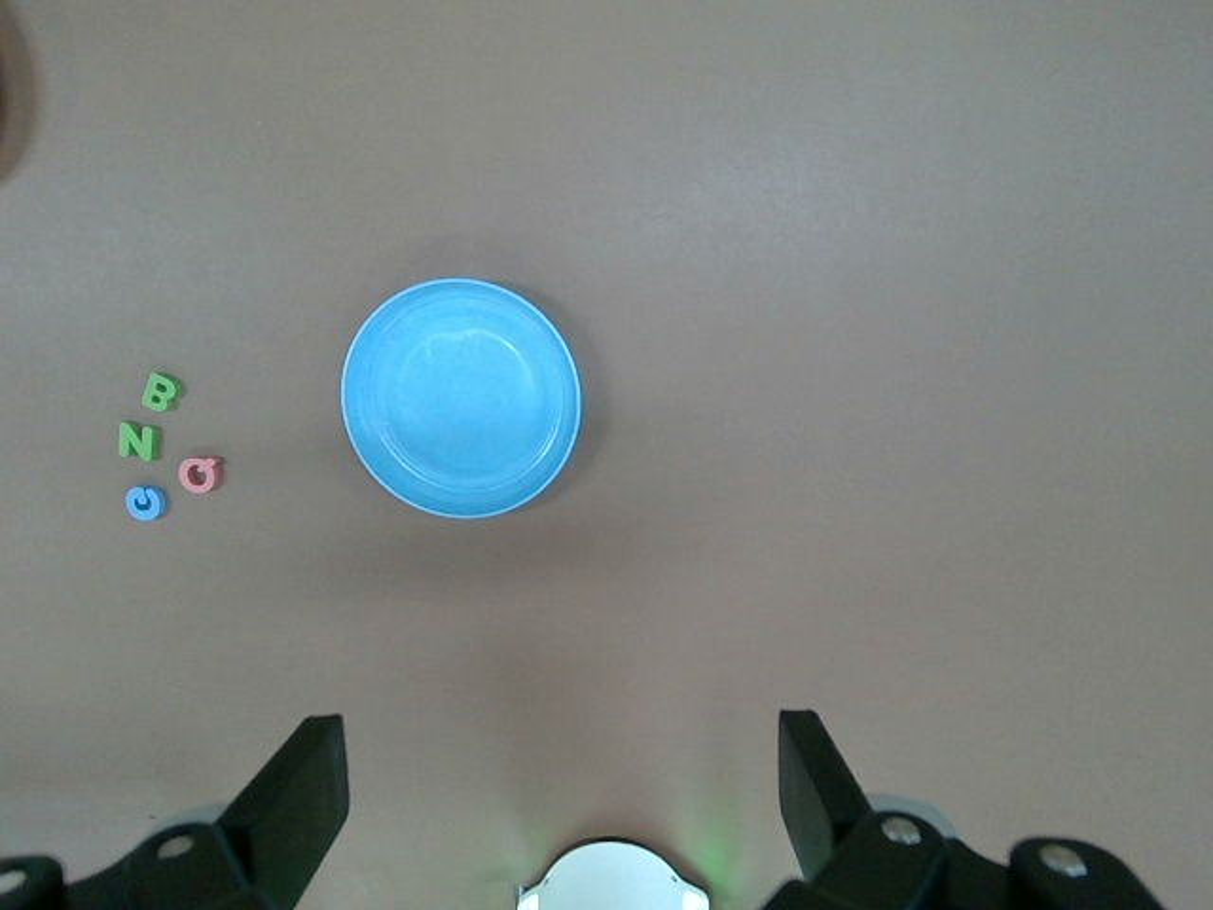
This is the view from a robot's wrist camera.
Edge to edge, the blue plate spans 19.6 centimeters.
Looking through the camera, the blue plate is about 61.8 centimeters away.
